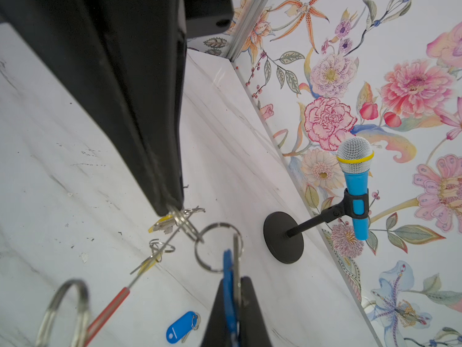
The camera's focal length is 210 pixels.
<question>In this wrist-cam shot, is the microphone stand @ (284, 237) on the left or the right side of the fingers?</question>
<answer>Right.</answer>
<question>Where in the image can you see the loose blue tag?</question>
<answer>(180, 325)</answer>
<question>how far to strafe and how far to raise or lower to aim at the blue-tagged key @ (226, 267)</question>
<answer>Move the gripper 0.1 inches to the left and 0.8 inches up.</answer>
